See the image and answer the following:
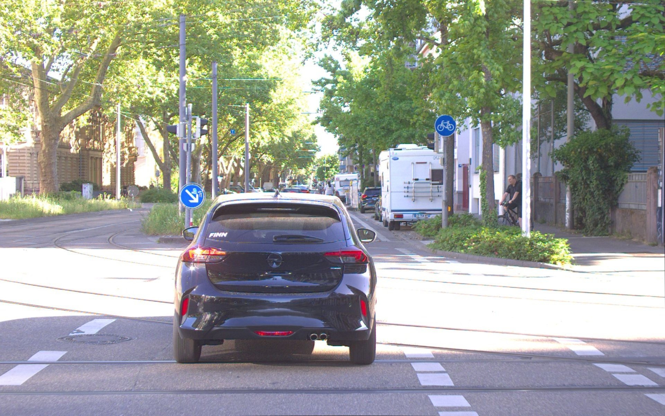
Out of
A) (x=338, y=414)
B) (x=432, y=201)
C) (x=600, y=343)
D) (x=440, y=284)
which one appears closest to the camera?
(x=338, y=414)

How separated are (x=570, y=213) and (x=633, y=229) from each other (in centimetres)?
873

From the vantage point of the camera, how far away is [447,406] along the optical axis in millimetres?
8263

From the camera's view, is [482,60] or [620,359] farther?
[482,60]

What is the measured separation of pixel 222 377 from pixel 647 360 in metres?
3.86

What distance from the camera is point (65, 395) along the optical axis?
869 centimetres

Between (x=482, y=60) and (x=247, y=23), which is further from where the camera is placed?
(x=247, y=23)

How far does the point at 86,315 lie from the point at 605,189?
21.8 m

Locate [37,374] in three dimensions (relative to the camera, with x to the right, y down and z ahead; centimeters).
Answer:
(-235, 136, 954)

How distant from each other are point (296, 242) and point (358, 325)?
789mm

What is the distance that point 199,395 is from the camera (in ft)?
28.8

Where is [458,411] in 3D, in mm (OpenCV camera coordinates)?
(868, 1400, 8058)

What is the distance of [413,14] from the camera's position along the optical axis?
28.2 metres

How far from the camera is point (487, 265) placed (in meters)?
22.7

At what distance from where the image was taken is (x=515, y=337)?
11.9 metres

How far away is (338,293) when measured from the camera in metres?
9.06

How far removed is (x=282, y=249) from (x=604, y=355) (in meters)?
3.47

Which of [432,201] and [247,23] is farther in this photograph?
[247,23]

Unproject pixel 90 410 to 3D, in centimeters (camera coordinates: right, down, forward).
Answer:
(-164, 140, 811)

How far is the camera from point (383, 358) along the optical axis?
9349 millimetres

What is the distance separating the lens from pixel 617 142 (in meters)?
32.2

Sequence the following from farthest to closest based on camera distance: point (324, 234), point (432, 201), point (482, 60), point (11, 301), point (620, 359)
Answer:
point (432, 201)
point (482, 60)
point (11, 301)
point (620, 359)
point (324, 234)

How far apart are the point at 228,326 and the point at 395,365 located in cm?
177
